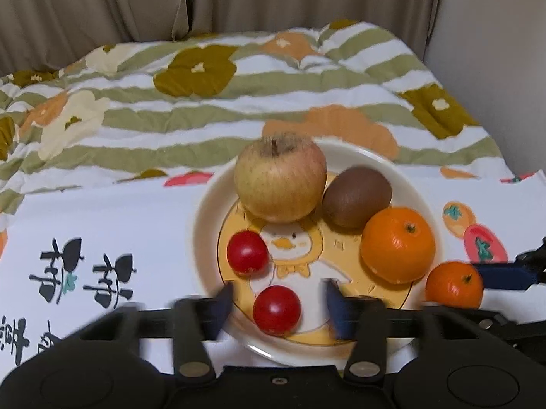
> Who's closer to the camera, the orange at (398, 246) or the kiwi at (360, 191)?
the orange
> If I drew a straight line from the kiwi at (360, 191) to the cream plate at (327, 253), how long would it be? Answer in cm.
around 5.6 centimetres
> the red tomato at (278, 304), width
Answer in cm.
around 3.1 centimetres
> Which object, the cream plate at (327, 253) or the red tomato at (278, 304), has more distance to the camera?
the cream plate
